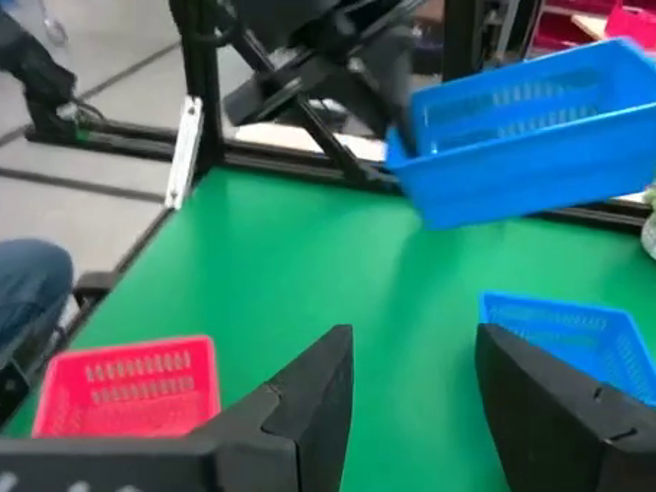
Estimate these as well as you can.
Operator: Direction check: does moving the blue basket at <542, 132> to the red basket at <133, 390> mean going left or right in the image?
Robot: Left.
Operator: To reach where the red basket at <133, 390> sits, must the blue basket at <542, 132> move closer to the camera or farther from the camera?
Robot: Farther.
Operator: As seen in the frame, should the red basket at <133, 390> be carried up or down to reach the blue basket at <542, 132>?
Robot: Up.
